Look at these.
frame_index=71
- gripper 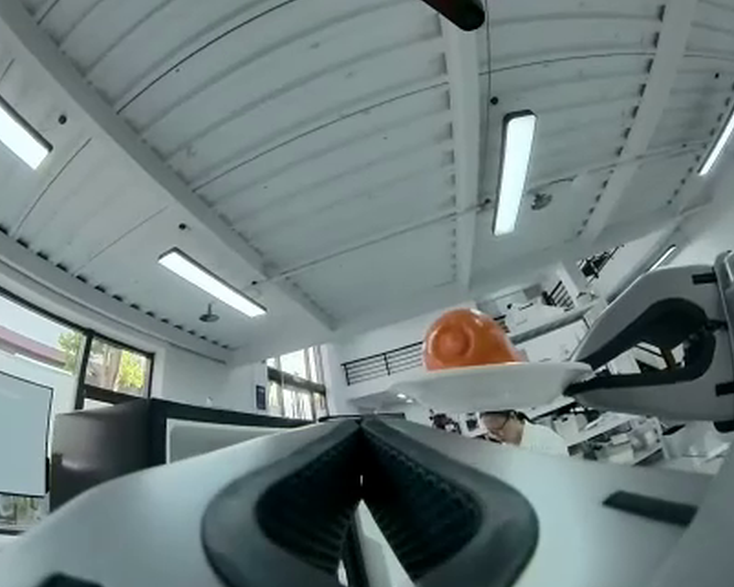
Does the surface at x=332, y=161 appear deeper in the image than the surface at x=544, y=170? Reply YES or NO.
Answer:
NO.
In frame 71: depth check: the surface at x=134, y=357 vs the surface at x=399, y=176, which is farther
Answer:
The surface at x=134, y=357.
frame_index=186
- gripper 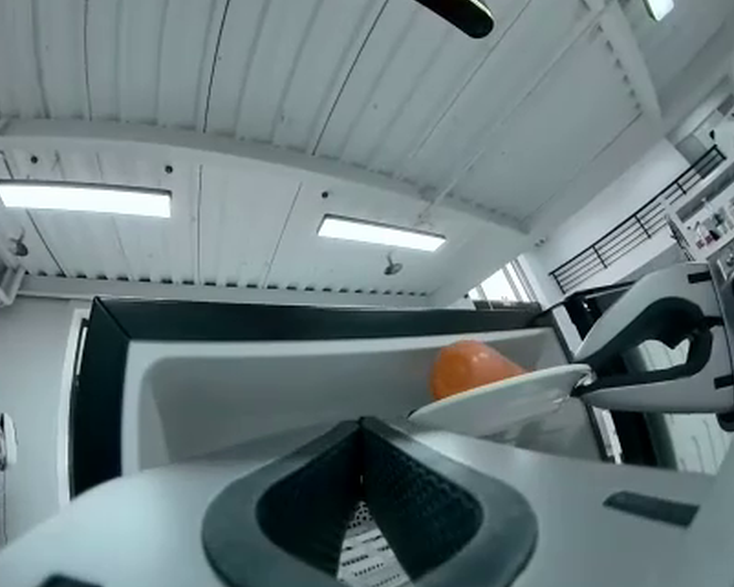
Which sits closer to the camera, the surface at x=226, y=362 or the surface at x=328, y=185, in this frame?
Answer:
The surface at x=226, y=362.
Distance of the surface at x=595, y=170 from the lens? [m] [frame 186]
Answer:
~2.33 m.
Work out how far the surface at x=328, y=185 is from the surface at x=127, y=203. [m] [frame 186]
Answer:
~1.33 m.
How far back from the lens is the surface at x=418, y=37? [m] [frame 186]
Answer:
~1.21 m.
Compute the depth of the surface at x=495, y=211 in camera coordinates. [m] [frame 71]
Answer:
~2.06 m.
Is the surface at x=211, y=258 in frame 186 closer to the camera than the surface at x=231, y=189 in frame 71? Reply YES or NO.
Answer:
NO.
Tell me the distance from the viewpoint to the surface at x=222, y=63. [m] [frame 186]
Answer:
~1.10 m.
